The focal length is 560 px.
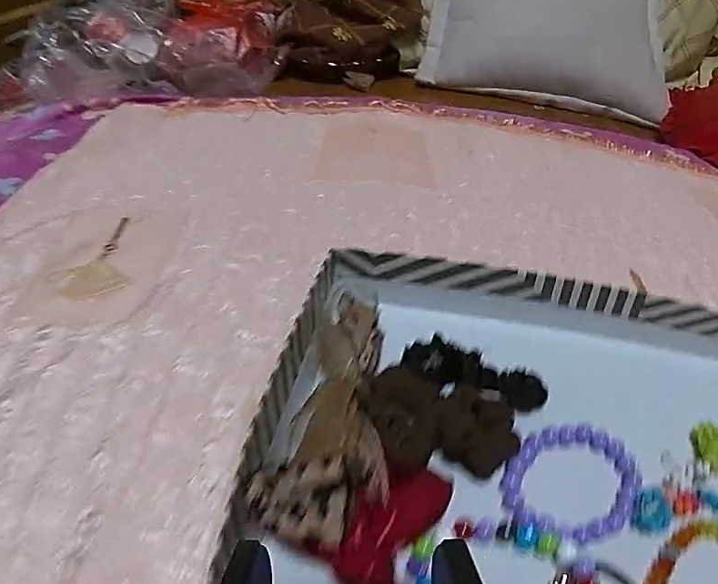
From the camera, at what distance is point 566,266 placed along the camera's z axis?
0.38 m

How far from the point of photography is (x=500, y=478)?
9.28 inches

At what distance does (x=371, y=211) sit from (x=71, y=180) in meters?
0.29

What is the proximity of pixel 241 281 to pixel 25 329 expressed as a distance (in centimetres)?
14.8

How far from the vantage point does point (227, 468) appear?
241 mm

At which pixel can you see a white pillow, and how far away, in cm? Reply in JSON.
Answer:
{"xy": [545, 20], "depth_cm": 78.2}

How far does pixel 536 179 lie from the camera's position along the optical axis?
480 mm

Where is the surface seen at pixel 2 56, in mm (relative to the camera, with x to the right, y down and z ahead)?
(-811, -602, 1041)

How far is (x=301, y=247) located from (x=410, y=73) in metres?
0.56

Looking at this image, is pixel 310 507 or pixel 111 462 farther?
pixel 111 462

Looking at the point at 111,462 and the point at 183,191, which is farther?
the point at 183,191

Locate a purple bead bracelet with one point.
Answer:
[572,480]

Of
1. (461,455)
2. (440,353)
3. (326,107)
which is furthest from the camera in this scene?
(326,107)

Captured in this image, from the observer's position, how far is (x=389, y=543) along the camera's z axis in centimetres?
19.6

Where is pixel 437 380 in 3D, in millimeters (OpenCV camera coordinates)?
(36, 40, 256)

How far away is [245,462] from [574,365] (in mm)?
187

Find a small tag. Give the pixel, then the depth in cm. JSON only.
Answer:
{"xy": [95, 275], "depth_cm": 36.4}

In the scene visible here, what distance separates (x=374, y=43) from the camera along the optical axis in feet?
2.56

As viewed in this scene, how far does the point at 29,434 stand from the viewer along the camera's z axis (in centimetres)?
25.5

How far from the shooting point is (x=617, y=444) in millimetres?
245
